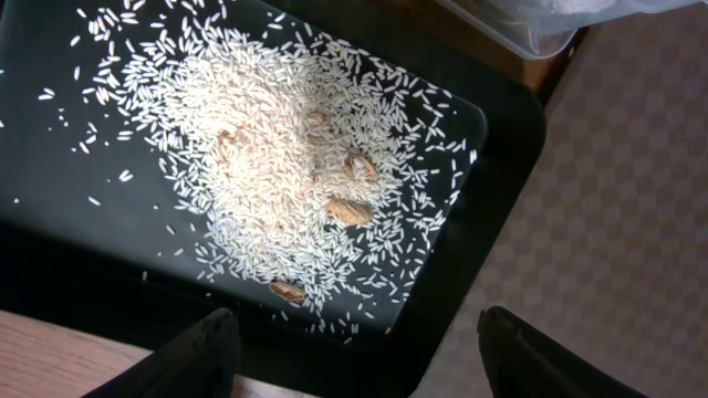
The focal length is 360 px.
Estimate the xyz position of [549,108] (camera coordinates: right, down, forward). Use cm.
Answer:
(11.2, -5.2, 20.7)

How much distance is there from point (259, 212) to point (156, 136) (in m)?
0.07

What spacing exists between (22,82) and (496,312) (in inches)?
9.01

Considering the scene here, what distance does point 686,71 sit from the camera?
0.21m

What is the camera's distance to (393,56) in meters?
0.19

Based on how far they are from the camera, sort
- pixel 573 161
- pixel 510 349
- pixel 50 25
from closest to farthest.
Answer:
pixel 510 349 < pixel 50 25 < pixel 573 161

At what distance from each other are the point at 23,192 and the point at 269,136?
0.13 m

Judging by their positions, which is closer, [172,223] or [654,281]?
[172,223]

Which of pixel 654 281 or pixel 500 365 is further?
pixel 654 281

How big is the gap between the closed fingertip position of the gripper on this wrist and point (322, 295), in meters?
0.13

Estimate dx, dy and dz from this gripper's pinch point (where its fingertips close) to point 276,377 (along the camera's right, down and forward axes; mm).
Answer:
(-41, 60, 91)

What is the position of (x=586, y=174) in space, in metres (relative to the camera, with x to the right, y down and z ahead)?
(0.141, -0.015, 0.220)

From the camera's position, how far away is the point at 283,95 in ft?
0.61

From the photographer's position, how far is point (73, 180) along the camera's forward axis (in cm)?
18.5

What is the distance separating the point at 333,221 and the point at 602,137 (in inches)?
6.67

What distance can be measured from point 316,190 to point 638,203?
206 millimetres

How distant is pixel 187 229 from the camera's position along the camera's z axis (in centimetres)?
19.8

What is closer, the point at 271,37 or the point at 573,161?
the point at 271,37

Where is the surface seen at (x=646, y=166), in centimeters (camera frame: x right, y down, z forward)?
(18.2, -2.1, 22.3)

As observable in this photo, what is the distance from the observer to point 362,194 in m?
0.20

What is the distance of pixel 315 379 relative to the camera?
0.20 m

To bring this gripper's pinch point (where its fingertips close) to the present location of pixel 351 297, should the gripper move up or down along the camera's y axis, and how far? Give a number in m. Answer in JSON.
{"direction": "down", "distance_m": 0.027}

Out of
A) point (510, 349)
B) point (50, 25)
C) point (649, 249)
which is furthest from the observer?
point (649, 249)

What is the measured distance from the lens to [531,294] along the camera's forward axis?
0.772 feet

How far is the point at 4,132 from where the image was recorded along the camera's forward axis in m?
0.18

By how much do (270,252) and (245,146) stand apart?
0.06m

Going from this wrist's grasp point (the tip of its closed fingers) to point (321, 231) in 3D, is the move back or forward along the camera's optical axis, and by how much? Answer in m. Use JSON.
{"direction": "forward", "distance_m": 0.112}
